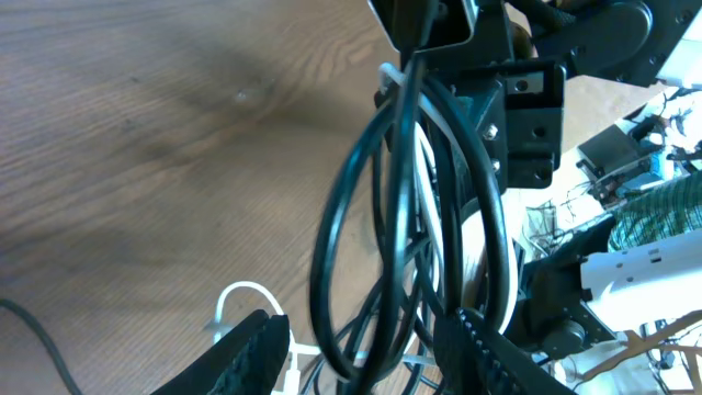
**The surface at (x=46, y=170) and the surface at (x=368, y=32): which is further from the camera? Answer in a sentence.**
Checking the surface at (x=46, y=170) against the surface at (x=368, y=32), the farther from the camera turns out to be the surface at (x=368, y=32).

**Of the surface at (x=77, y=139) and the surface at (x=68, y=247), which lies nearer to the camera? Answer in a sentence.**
In the depth comparison of the surface at (x=77, y=139) and the surface at (x=68, y=247), the closer one is the surface at (x=68, y=247).

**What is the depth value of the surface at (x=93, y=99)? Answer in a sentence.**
Seen from the camera, the surface at (x=93, y=99) lies at a depth of 36.4 centimeters.

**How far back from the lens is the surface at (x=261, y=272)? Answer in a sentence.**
Along the camera's viewing axis, the surface at (x=261, y=272) is 36.8 centimeters out.

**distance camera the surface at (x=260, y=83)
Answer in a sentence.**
Along the camera's viewing axis, the surface at (x=260, y=83) is 50.7 centimeters out.

